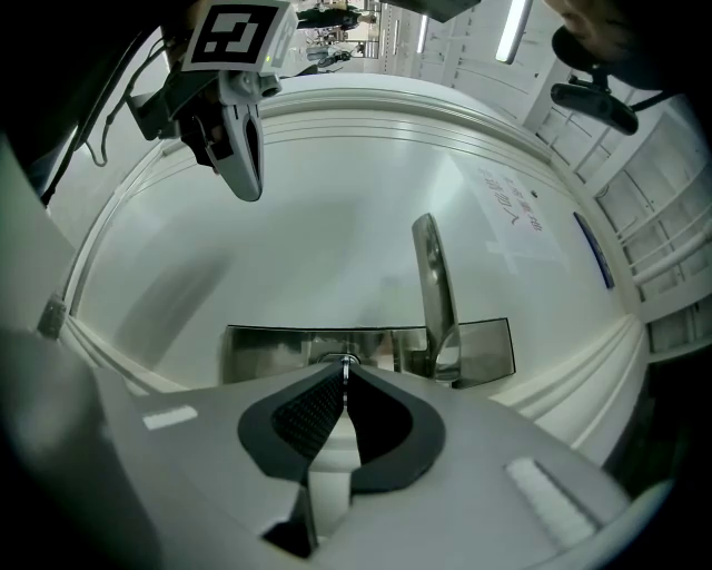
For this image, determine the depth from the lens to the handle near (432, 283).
11.6 cm
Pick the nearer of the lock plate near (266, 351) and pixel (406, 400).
pixel (406, 400)
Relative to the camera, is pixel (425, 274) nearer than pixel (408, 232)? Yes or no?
yes
